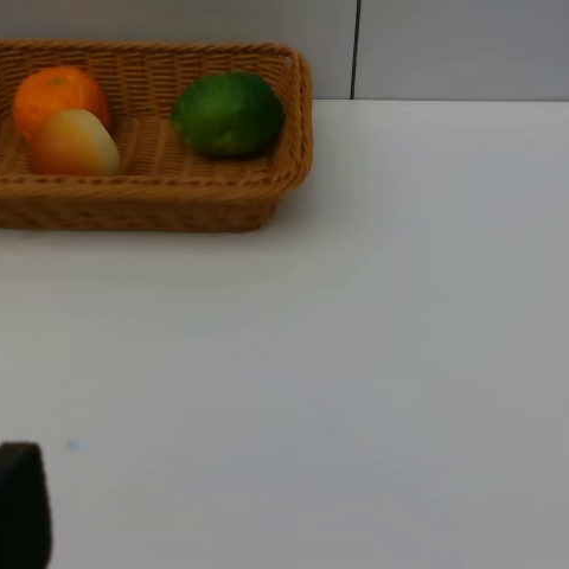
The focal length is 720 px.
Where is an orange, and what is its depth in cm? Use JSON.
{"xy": [56, 89], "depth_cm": 56.6}
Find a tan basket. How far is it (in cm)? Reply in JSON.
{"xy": [172, 189], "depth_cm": 48.3}
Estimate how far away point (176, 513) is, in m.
0.395
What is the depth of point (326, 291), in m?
0.507
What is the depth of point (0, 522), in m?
0.100
